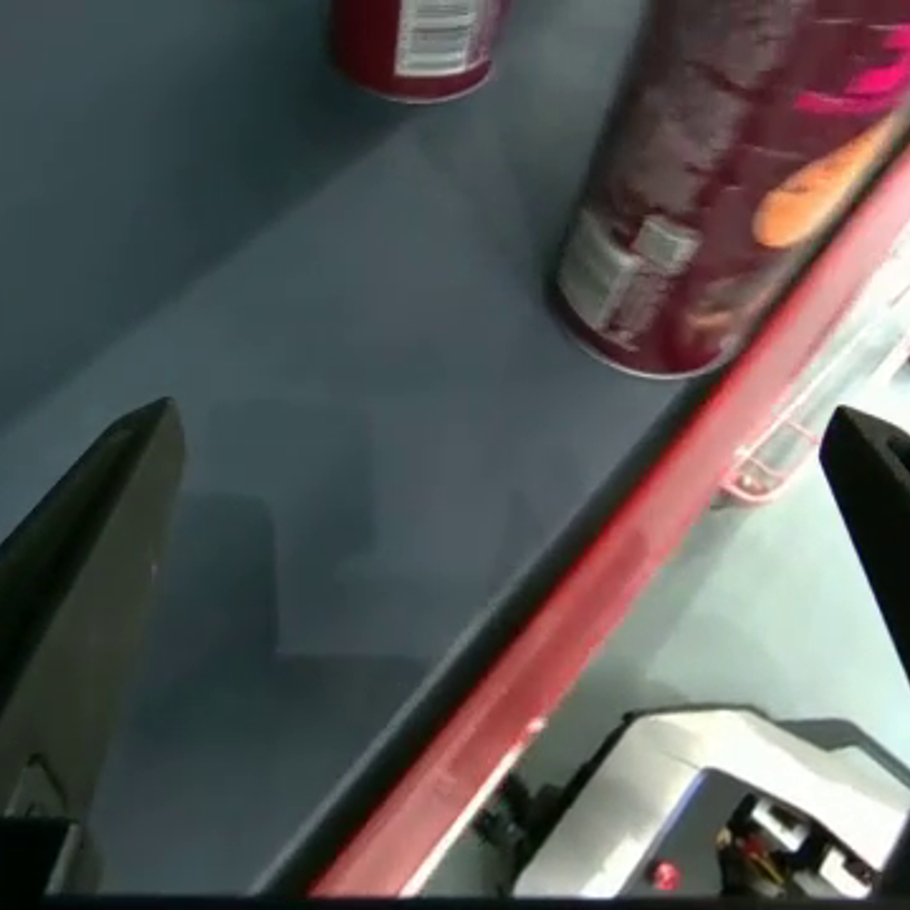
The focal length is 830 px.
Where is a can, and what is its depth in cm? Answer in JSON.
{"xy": [777, 79], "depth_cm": 16.6}
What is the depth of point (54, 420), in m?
0.23
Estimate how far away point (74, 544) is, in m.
0.09
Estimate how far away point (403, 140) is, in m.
0.28
